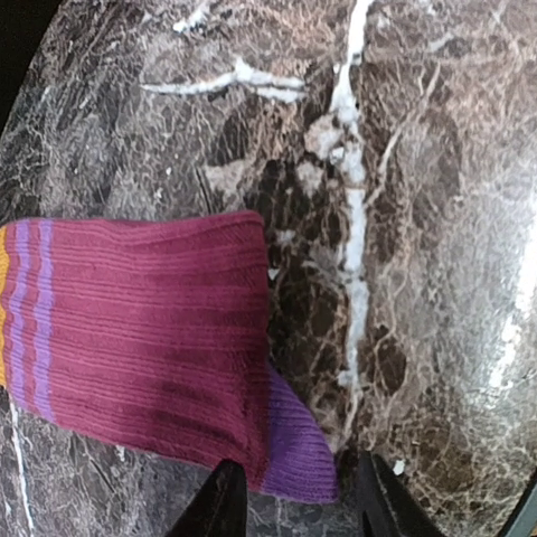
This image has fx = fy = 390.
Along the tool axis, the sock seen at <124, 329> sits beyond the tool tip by 0.035 m.
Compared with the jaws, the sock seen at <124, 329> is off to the left.
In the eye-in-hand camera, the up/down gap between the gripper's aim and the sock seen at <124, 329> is 0.020 m up.
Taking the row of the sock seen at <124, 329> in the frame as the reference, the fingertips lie below it.
